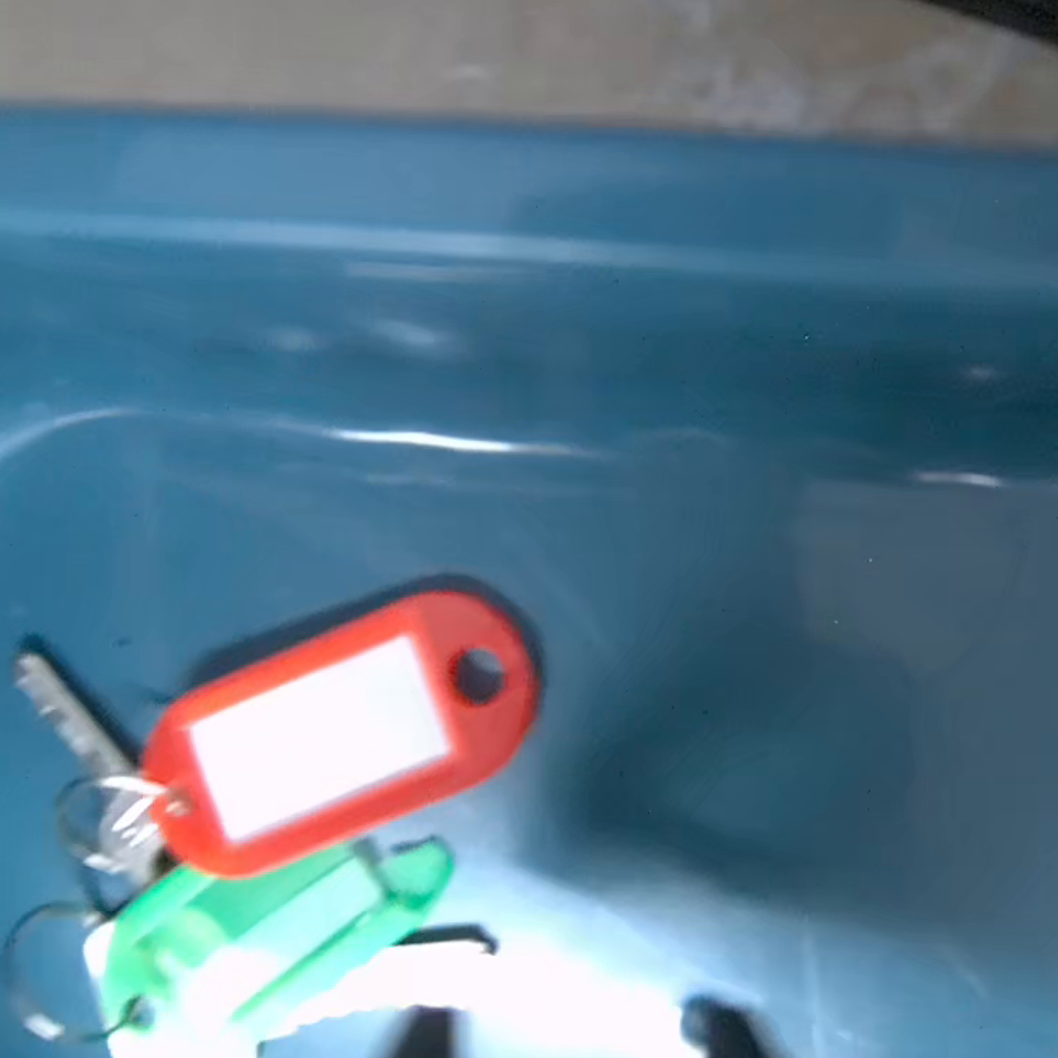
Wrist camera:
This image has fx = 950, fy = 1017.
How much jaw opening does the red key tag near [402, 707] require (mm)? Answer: 23 mm.
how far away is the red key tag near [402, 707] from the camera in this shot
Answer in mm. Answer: 113 mm.
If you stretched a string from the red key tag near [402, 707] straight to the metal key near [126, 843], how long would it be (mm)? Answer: 42 mm.
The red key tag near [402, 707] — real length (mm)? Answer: 51 mm.
